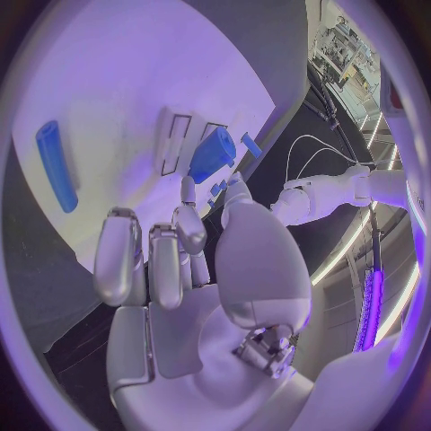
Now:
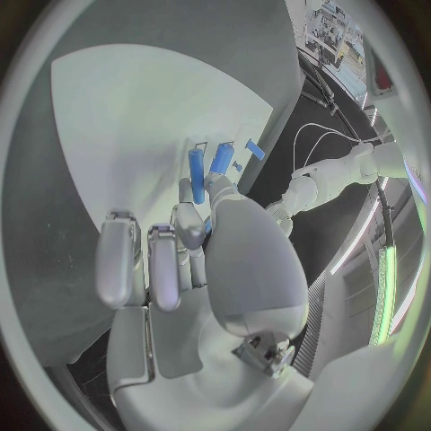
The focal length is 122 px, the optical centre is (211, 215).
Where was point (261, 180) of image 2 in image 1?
[251, 184]
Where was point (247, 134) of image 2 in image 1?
[243, 125]
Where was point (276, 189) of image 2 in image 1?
[265, 197]
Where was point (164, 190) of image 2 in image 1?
[131, 172]
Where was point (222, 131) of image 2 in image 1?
[215, 111]
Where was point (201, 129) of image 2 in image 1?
[187, 98]
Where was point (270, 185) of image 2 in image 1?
[260, 190]
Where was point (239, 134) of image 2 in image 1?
[234, 122]
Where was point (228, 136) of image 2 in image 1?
[222, 119]
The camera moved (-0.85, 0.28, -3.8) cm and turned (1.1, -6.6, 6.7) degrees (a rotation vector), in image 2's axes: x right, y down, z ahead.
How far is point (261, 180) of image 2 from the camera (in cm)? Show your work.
Same point in image 1: (251, 184)
Lens distortion: too large to triangulate
Estimated depth ~ 76.6 cm
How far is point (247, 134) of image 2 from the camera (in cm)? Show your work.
Same point in image 1: (243, 125)
Lens distortion: too large to triangulate
Estimated depth ~ 22.8 cm
